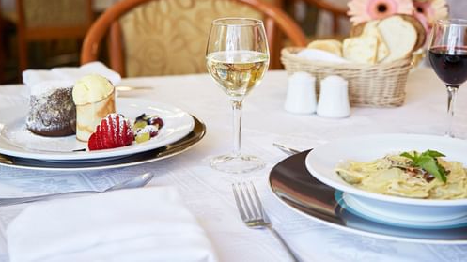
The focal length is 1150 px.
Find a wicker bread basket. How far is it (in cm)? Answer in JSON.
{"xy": [358, 78], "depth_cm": 166.9}
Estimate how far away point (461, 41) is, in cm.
151.2
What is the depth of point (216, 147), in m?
1.486
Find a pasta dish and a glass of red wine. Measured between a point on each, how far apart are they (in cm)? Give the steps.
Pasta dish: pixel (414, 177), depth ≈ 124.2 cm
Glass of red wine: pixel (455, 55), depth ≈ 150.7 cm
Difference in the image plane ≈ 16.4 cm
Depth difference = 150.7 - 124.2 = 26.5 cm
Total distance = √(difference in the image plane² + depth difference²) = √(16.4² + 26.5²) = 31.2 cm
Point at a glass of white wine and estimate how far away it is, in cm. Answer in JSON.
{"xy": [236, 76], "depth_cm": 140.0}
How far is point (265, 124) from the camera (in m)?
1.595
